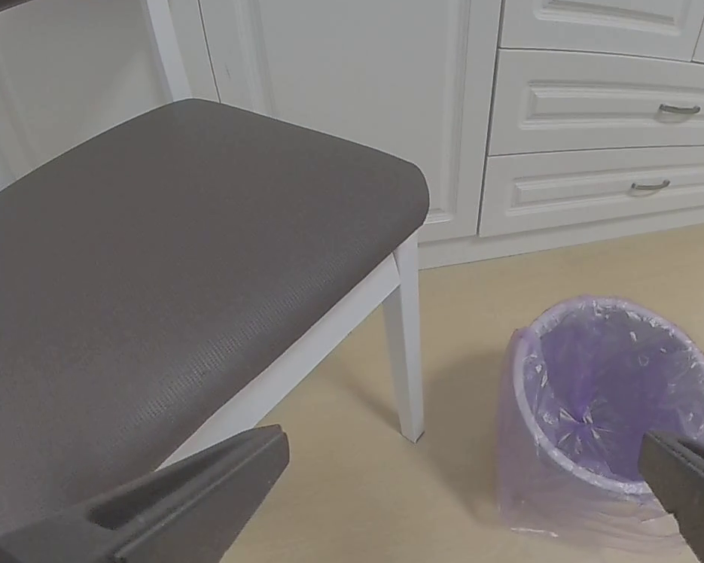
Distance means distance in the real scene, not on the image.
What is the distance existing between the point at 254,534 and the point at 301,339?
1.378 ft

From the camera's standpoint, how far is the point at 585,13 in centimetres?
42.3

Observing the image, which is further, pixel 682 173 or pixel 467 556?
pixel 682 173

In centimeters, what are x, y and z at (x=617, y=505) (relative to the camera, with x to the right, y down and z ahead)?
(22.1, 21.0, 26.9)

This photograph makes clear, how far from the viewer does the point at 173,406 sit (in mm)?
167

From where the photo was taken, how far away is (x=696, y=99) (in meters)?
0.505

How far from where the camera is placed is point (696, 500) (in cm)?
5.0

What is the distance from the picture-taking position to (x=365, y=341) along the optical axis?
2.306 ft

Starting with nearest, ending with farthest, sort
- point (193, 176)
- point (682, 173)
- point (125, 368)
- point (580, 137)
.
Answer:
point (125, 368), point (193, 176), point (580, 137), point (682, 173)

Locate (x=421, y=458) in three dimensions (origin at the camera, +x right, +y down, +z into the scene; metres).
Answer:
(0.090, 0.258, 0.541)

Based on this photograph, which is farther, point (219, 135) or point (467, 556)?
point (467, 556)

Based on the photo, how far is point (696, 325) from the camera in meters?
0.582

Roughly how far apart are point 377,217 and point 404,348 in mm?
181

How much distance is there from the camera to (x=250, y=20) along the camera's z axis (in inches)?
17.49

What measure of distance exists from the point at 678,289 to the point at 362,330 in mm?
681

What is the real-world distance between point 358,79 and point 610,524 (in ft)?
2.012

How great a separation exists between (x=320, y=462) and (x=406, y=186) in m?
0.458

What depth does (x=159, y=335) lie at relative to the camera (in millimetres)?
188

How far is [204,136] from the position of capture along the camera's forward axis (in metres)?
0.345

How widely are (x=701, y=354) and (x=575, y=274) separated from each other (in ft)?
1.437

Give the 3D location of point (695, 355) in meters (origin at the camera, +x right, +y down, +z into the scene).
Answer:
(0.371, 0.094, 0.322)

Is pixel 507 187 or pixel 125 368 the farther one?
pixel 507 187

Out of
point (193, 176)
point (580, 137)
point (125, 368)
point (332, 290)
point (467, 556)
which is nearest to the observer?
point (125, 368)
